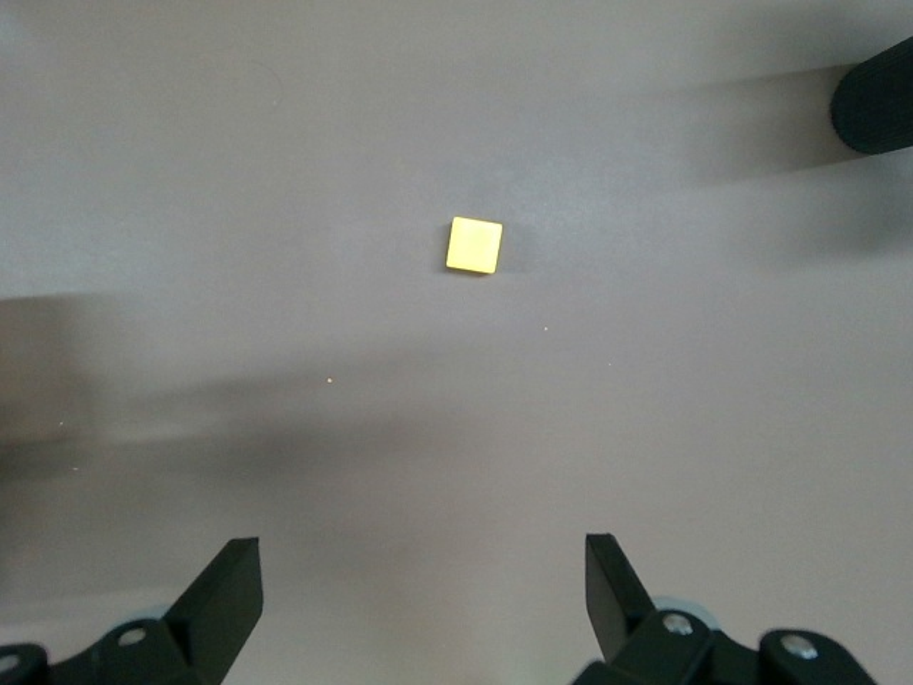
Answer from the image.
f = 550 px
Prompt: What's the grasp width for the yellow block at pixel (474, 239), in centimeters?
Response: 4.9

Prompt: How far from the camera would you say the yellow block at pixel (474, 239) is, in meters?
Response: 0.540

